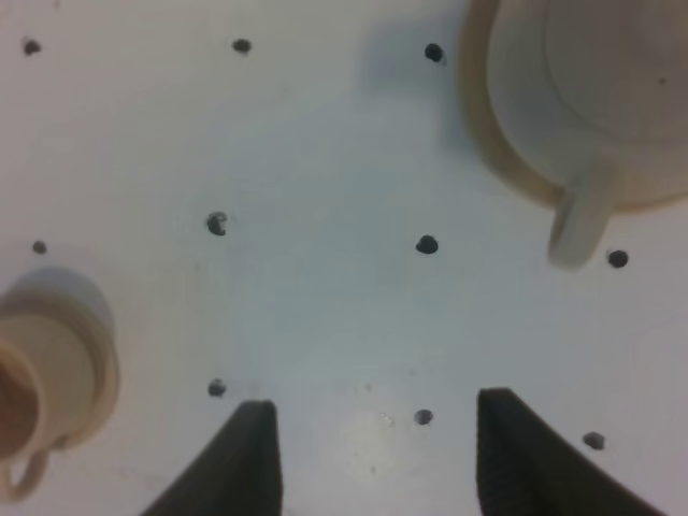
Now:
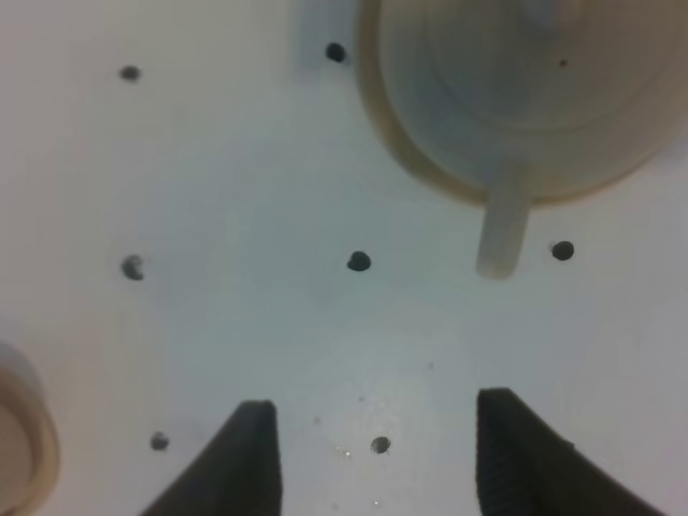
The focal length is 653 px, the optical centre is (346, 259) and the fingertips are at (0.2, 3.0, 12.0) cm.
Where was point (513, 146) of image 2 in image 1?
[605, 149]
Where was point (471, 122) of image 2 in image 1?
[570, 122]
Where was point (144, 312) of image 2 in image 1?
[220, 266]
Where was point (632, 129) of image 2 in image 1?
out of view
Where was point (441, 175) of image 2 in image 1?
[522, 173]
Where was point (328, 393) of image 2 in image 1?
[380, 364]
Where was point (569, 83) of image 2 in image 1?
[665, 99]
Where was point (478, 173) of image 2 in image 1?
[568, 170]
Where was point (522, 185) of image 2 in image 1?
[609, 185]
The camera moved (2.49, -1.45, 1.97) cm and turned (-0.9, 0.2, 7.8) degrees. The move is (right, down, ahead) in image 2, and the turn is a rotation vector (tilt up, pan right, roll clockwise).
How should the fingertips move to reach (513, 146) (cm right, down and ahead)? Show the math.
In image 1: (605, 149)
Lens distortion: small
Corrected for the turn = (605, 149) rotated by (0.9, -0.2, -7.8) degrees = (585, 105)
Shift in x = 585 - 513 = 72 px
Pixels from centre = 585 - 346 = 239 px
Depth = (focal length × move right - pixels from centre × move ahead) / shift = (653 × 2.49 - 239 × 1.97) / 72 = (1625.97 - 470.83) / 72 = 1155.14 / 72 = 16.0 cm
Right of the camera = (x - centre x) × depth / focal length = (513 - 346) × 16.0 / 653 = 4.1 cm
Down from the camera = (y - centre y) × depth / focal length = (146 - 259) × 16.0 / 653 = -2.8 cm
From the fingertips = (right, down, depth) - fingertips = (4.1, -2.8, 16.0) - (0.2, 3.0, 12.0) = (3.9, -5.8, 4.0) cm
Between the fingers? no
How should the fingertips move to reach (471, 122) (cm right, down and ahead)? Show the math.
In image 1: (570, 122)
Lens distortion: small
Corrected for the turn = (570, 122) rotated by (0.9, -0.2, -7.8) degrees = (547, 82)
Shift in x = 547 - 471 = 76 px
Pixels from centre = 547 - 346 = 201 px
Depth = (focal length × move right - pixels from centre × move ahead) / shift = (653 × 2.49 - 201 × 1.97) / 76 = (1625.97 - 395.97) / 76 = 1230 / 76 = 16.2 cm
Right of the camera = (x - centre x) × depth / focal length = (471 - 346) × 16.2 / 653 = 3.1 cm
Down from the camera = (y - centre y) × depth / focal length = (122 - 259) × 16.2 / 653 = -3.4 cm
From the fingertips = (right, down, depth) - fingertips = (3.1, -3.4, 16.2) - (0.2, 3.0, 12.0) = (2.9, -6.4, 4.2) cm
Between the fingers? no
